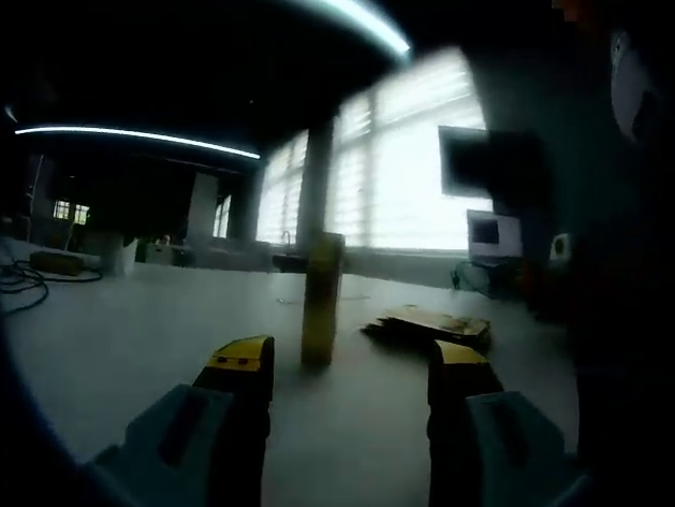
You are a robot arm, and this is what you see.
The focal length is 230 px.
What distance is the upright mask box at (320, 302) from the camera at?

0.249 m or so.

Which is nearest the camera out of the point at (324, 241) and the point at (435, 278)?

The point at (324, 241) is nearer.

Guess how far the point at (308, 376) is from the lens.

Looks like 0.217 m.

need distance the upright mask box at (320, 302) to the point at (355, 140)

2.387 m or so.

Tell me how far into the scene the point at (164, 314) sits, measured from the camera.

Looks like 0.301 m.

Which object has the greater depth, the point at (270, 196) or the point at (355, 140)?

The point at (270, 196) is further away.

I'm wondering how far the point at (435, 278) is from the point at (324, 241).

About 1.391 m.

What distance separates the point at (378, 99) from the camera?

The point at (378, 99) sits about 2.003 m away.

